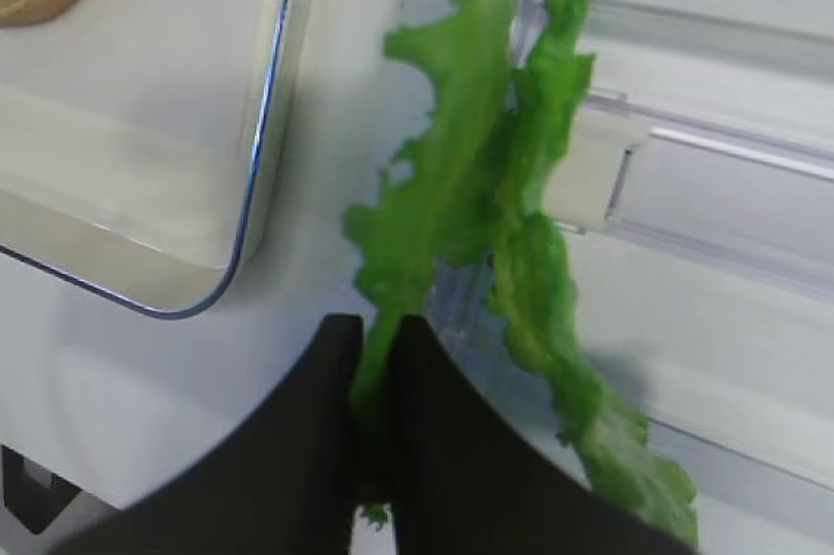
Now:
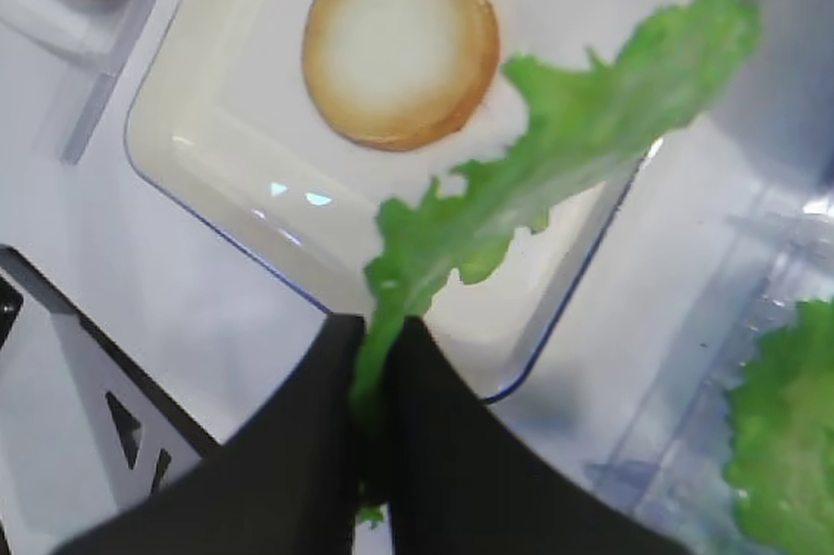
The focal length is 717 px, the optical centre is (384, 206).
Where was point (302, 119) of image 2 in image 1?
out of view
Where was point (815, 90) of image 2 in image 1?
out of view
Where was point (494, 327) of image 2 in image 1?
[215, 210]
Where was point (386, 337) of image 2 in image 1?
on the gripper
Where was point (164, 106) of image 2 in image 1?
out of view
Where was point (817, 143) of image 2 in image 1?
out of view
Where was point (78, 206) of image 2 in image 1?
out of view
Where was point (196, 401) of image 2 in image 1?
out of view
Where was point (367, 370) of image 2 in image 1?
on the gripper
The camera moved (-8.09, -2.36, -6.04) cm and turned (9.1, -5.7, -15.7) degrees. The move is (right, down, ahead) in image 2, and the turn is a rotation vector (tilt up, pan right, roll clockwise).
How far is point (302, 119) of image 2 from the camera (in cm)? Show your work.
Match in image 1: out of view, so can't triangulate
Depth by eye: about 36.1 cm
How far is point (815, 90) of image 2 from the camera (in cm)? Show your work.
Match in image 1: out of view, so can't triangulate
Depth by eye: about 25.7 cm
